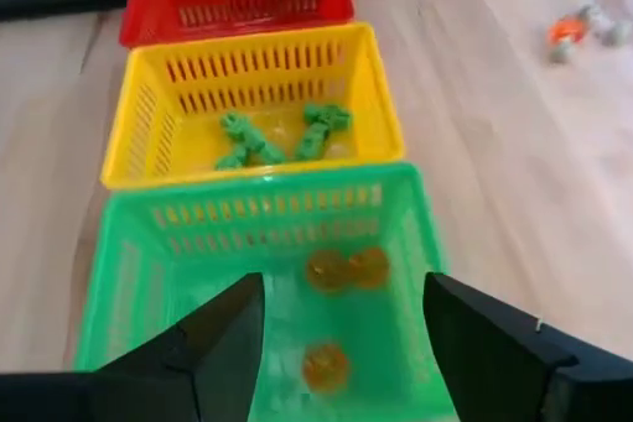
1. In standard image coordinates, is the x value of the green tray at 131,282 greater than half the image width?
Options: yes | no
no
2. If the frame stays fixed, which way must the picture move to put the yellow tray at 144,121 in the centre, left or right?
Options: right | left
right
